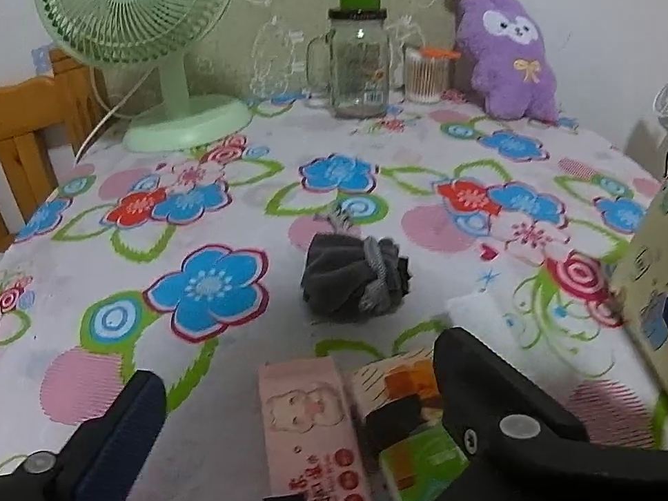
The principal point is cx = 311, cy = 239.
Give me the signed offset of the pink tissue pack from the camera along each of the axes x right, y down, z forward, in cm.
(-0.2, 7.9, 17.4)
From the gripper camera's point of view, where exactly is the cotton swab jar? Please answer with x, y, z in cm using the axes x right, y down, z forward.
(15.5, -25.9, 54.4)
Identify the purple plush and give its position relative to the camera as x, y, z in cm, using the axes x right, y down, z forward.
(26.3, -27.6, 49.0)
